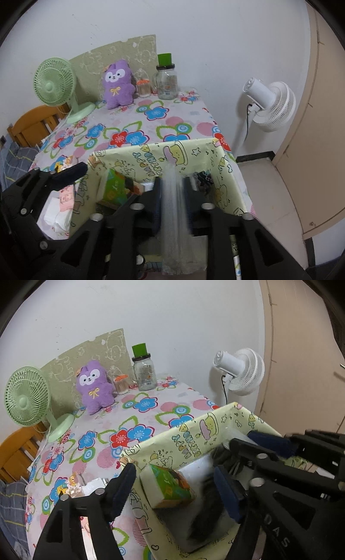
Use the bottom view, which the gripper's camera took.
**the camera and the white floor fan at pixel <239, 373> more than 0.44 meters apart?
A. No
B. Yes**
B. Yes

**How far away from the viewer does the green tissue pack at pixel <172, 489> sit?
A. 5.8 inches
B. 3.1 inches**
A. 5.8 inches

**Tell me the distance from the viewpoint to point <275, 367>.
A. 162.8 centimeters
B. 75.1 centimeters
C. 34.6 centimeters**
B. 75.1 centimeters

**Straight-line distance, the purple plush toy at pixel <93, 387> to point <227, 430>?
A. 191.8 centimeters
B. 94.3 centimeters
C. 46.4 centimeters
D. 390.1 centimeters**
C. 46.4 centimeters

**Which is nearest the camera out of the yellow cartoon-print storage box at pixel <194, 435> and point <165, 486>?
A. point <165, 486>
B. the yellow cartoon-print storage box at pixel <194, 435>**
A. point <165, 486>

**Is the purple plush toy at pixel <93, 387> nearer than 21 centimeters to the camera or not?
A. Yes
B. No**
B. No

